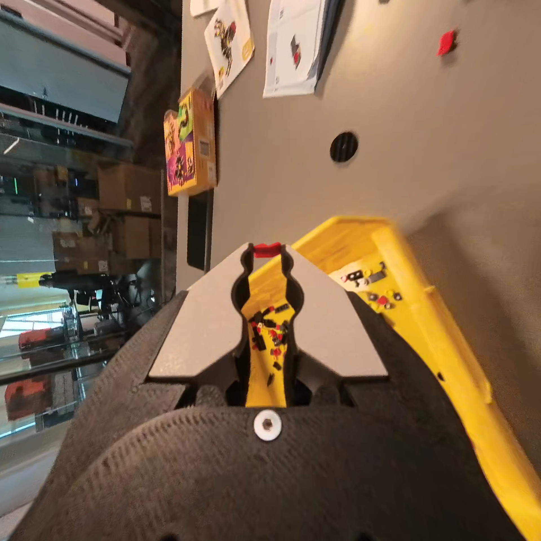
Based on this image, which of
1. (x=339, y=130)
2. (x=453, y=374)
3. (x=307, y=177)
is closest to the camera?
(x=453, y=374)

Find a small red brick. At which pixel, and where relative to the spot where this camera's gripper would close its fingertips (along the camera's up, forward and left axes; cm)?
(266, 250), offset (-0.2, -0.3, 0.3)

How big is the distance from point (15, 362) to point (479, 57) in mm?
6191

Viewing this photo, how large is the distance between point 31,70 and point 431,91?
4839 millimetres

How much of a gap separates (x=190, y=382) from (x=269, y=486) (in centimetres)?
3.2

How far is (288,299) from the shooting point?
11.3 cm

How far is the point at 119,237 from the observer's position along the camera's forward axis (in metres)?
2.46

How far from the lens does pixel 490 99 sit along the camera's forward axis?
0.17 m

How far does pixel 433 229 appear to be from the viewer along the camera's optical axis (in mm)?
201

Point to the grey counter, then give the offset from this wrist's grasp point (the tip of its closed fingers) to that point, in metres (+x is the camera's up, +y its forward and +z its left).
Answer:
[410,140], offset (0.105, 0.059, -0.130)

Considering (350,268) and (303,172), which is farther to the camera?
(303,172)

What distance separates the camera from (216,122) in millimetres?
440

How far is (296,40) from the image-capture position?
10.95 inches

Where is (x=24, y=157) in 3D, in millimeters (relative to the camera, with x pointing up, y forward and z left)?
(1813, 3638, 3949)

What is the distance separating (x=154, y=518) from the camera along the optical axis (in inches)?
1.51

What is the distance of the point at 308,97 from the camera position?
288mm

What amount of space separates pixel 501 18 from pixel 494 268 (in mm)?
183

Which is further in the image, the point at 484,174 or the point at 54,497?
the point at 484,174

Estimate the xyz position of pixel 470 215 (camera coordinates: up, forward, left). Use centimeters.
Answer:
(4.4, 18.3, -16.2)
